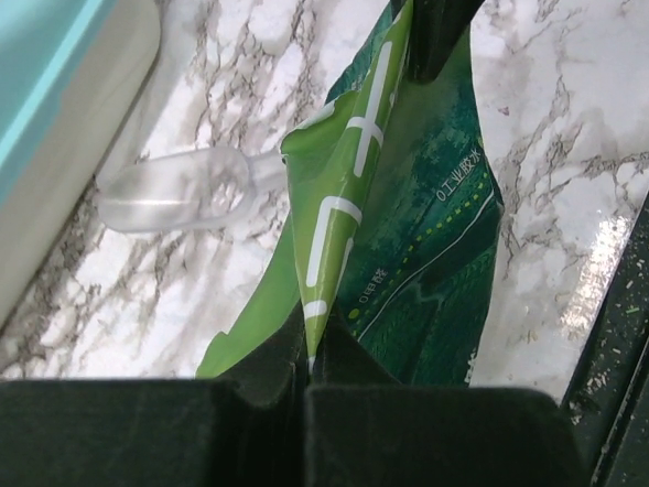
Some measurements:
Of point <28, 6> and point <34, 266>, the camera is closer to point <28, 6>.
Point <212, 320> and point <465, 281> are 21.3 cm apart.
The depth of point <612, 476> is 24.5 cm.
